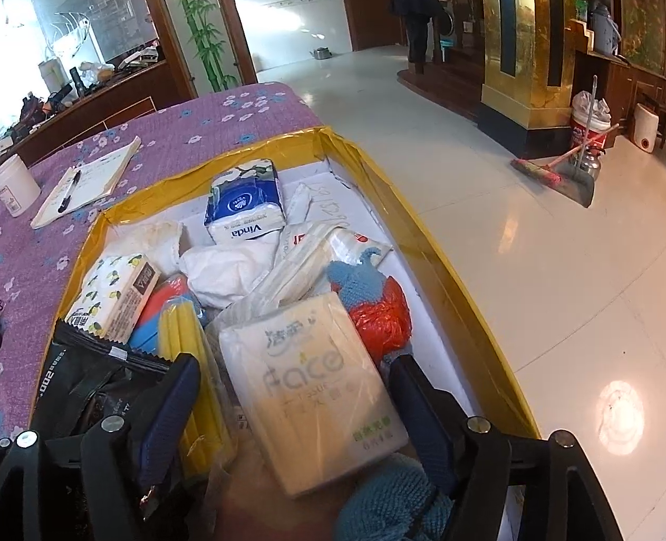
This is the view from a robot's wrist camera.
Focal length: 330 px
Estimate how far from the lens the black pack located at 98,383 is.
10.0 centimeters

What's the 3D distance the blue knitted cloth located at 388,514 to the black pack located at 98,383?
11.8 centimeters

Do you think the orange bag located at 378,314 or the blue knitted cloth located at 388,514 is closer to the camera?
The blue knitted cloth

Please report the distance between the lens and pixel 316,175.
27.6 centimeters

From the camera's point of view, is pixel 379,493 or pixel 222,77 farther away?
Pixel 222,77

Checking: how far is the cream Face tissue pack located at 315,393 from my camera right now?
10.1 centimeters

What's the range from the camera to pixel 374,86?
266.5 centimeters

